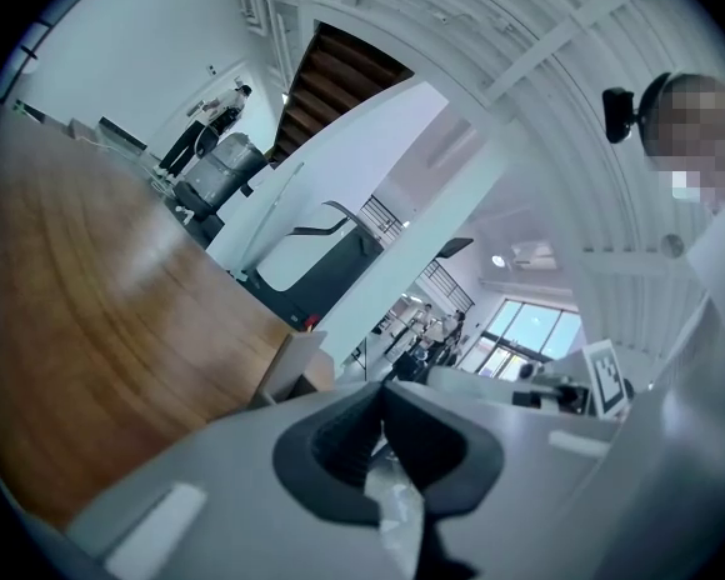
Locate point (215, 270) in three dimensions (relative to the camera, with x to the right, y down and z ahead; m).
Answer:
(-0.415, -0.054, 0.464)

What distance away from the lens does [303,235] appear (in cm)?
134.9

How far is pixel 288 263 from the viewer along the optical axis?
1321mm

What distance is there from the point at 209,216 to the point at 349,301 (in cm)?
174.3

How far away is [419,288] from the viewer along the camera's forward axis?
7.324 metres

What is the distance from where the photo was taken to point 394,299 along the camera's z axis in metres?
0.982

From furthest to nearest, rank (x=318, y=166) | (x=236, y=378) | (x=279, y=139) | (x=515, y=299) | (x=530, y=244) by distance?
(x=515, y=299) > (x=530, y=244) > (x=279, y=139) > (x=318, y=166) > (x=236, y=378)

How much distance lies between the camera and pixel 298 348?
171 millimetres

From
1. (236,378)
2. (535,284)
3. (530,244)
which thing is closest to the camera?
(236,378)

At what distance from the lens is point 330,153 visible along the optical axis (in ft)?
3.884

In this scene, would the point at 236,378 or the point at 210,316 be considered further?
the point at 210,316

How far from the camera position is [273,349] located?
0.404m

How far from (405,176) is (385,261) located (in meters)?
6.092

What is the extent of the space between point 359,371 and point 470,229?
671.7 centimetres

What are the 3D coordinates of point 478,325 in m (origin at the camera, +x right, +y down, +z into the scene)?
(4.890, 1.533, 7.124)

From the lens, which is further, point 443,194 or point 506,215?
point 506,215

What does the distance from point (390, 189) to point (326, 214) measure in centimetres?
603.3

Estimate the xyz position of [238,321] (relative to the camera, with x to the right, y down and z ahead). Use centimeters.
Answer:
(-27.7, 7.1, 37.9)

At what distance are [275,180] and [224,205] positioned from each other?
107.6 centimetres

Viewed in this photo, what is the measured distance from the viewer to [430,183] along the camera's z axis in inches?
211.85

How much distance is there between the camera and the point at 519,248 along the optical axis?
4996mm

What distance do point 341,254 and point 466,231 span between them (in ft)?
22.008

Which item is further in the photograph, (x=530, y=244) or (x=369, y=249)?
(x=530, y=244)
